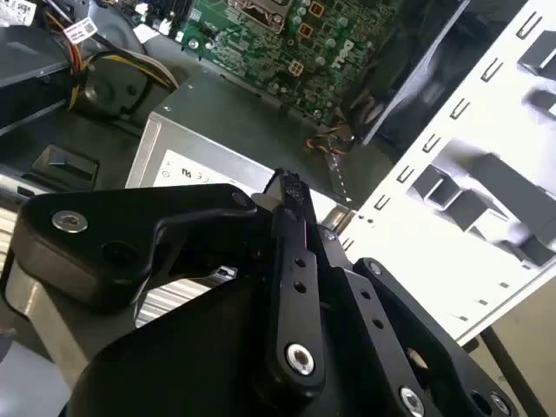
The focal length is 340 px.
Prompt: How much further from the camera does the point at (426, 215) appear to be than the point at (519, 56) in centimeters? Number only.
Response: 25.3

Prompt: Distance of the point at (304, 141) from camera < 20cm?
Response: No

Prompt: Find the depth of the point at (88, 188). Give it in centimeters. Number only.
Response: 22.7

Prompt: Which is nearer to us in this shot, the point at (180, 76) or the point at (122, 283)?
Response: point at (122, 283)

